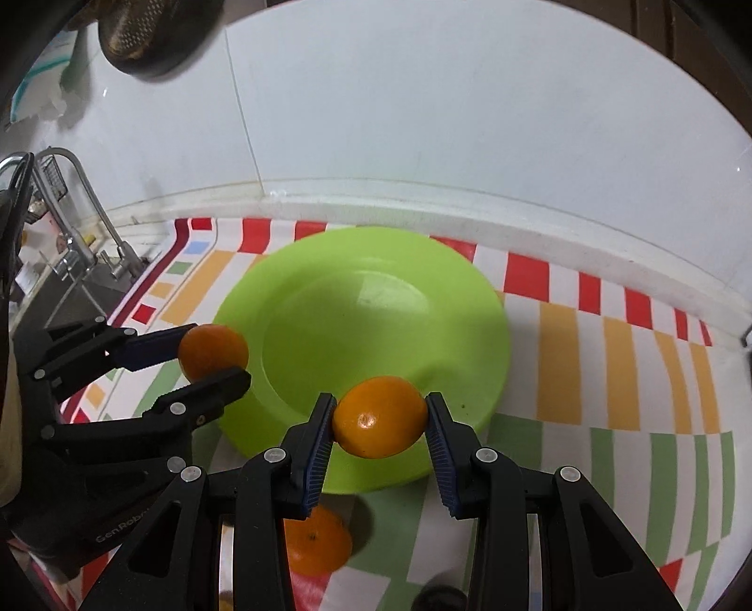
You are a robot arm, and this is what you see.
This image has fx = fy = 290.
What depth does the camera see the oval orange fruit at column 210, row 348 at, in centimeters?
12.5 centimeters.
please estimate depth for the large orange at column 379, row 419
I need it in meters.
0.097 meters or so.
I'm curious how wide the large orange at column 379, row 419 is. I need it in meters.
Something like 0.036 meters.
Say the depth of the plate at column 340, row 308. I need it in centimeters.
Around 22.2 centimeters.
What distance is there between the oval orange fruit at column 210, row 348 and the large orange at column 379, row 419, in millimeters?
Roughly 91 millimeters in a straight line.
